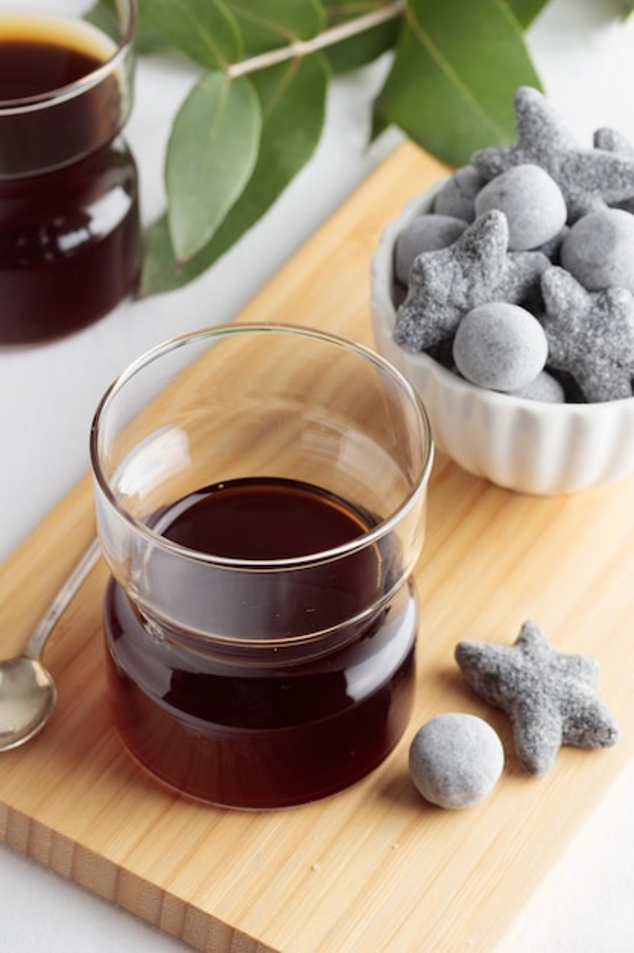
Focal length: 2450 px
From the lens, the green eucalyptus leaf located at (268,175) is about 62.1 cm away.
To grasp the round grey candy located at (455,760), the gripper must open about 1.9 cm.
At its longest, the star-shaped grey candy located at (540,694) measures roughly 3.7 cm.
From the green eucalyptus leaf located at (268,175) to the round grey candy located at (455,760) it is 19.3 cm.
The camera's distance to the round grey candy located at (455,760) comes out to 48.8 cm.
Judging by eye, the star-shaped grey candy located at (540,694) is 50.2 cm from the camera.
